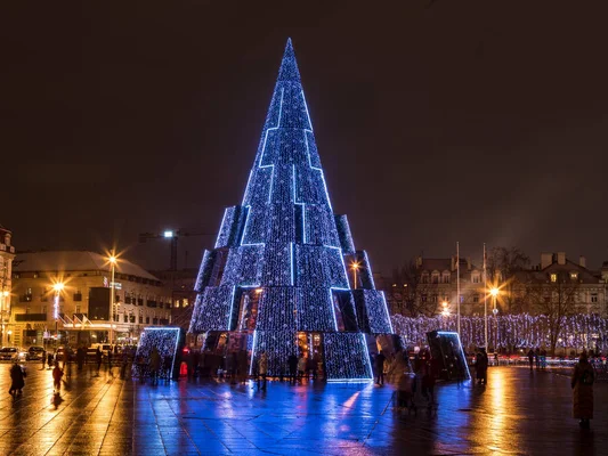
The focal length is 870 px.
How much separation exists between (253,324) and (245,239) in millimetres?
5704

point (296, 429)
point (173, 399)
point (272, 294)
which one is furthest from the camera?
point (272, 294)

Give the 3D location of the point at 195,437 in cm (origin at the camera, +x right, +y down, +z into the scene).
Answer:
(-223, 430, 1781)

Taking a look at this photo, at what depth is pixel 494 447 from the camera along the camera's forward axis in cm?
1684

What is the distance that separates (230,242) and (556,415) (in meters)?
22.7

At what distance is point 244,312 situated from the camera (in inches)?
1824

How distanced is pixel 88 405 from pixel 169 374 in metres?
15.3

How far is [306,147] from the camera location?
43.7m

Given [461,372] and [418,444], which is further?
[461,372]

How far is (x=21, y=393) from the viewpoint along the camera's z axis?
3007 cm

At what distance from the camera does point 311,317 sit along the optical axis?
39286mm

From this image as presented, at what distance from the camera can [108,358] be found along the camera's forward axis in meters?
54.6

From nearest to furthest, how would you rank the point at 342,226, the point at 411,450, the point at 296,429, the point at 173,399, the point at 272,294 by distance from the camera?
the point at 411,450 → the point at 296,429 → the point at 173,399 → the point at 272,294 → the point at 342,226

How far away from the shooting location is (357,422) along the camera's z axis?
21465 mm

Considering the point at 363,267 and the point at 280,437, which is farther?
the point at 363,267

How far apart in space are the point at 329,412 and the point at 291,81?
24.5 m

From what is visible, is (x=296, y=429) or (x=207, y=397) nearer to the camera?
(x=296, y=429)

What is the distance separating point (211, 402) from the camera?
88.1 ft

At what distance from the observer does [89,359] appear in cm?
6315

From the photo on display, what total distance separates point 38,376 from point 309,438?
30724 mm

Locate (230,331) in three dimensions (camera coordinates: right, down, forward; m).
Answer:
(-3.44, 4.86, 40.85)

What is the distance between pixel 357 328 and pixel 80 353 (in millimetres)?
21762

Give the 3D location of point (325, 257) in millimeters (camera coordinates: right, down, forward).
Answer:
(1046, 1405, 41917)
